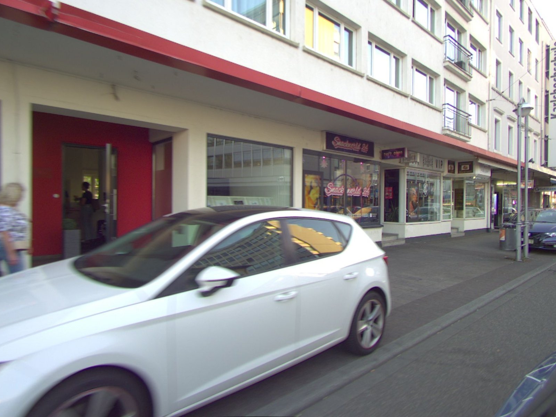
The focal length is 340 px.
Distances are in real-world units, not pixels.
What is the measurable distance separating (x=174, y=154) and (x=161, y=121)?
963mm

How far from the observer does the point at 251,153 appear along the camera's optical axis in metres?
10.1

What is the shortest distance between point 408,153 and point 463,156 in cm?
495

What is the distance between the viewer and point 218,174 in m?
11.4

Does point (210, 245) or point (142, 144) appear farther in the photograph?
point (142, 144)

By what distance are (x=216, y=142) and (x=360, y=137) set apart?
15.3ft

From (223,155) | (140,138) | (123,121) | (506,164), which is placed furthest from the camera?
(506,164)

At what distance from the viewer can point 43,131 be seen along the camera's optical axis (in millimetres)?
6595

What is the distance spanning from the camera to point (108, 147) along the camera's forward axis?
7.52 metres

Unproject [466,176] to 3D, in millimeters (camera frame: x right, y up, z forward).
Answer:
(8770, 1473, 16598)

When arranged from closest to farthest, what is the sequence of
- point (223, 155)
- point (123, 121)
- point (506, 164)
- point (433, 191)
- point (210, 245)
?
point (210, 245) < point (123, 121) < point (223, 155) < point (433, 191) < point (506, 164)

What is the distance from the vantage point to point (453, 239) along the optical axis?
47.3ft

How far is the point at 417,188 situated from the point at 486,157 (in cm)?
363

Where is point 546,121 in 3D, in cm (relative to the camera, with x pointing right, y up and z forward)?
(2163, 677, 2900)

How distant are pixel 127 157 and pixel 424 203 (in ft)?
41.5

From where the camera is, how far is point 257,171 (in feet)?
32.7

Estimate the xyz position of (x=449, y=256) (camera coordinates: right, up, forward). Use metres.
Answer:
(4.81, -1.30, 10.05)

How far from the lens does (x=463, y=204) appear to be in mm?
17251

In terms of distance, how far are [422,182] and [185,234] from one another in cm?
1491

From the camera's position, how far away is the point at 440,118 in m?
14.9

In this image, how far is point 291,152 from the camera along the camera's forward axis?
887 centimetres

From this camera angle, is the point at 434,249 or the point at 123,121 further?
the point at 434,249
